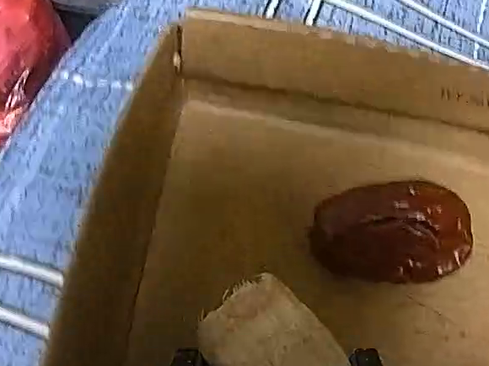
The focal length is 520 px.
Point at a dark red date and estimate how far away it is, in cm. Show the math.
Pixel: (394, 233)
Opposite edges: (310, 231), (471, 231)
Size in pixels = 471 - 310 = 161 px
True size: about 4.4 cm
Depth = focal length * true size / size in pixels = 520 * 4.4 / 161 = 14.2 cm
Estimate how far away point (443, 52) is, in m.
0.201
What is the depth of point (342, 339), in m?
0.139
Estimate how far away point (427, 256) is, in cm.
13.3
